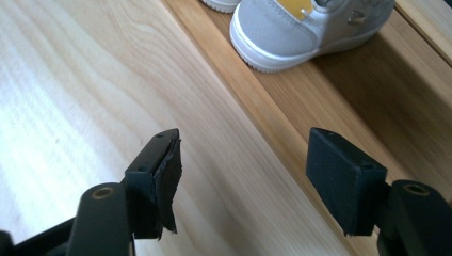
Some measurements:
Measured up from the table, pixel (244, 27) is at 24 mm.
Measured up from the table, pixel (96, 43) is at 0 mm.
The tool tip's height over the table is 47 mm.
